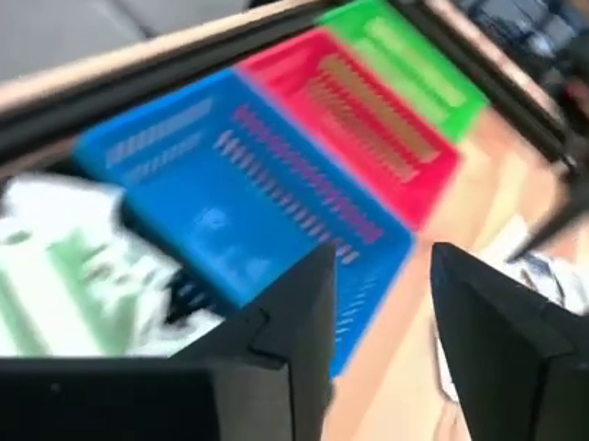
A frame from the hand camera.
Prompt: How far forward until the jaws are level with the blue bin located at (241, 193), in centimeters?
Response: around 18.2 centimeters

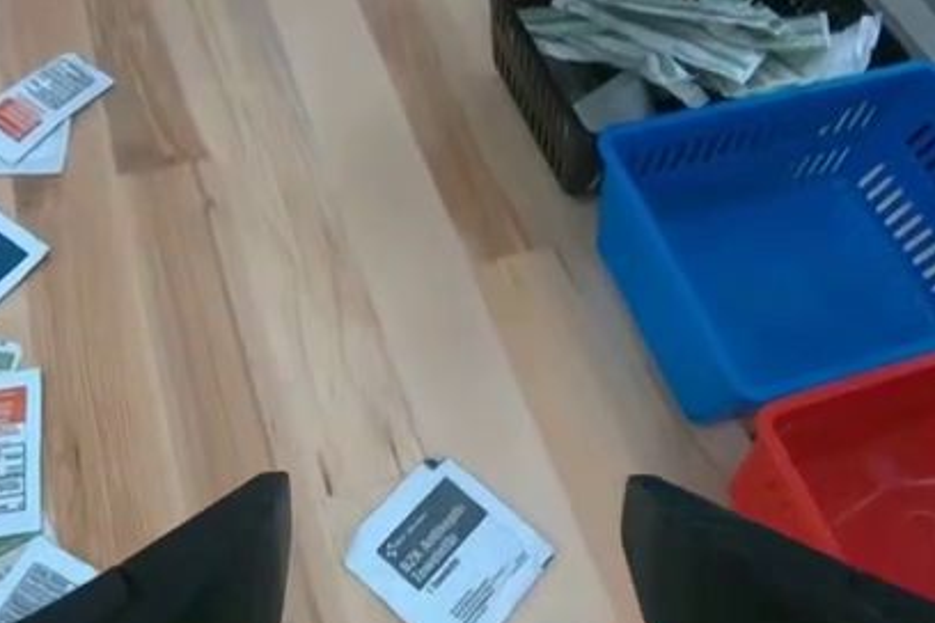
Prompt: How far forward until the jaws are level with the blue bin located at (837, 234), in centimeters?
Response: around 22.9 centimeters

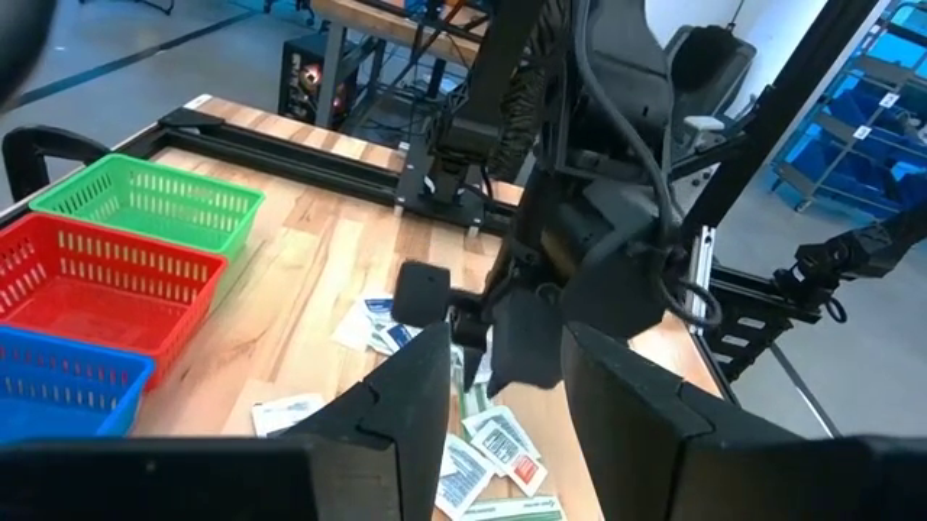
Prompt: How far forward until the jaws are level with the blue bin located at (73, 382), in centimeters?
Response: around 16.1 centimeters

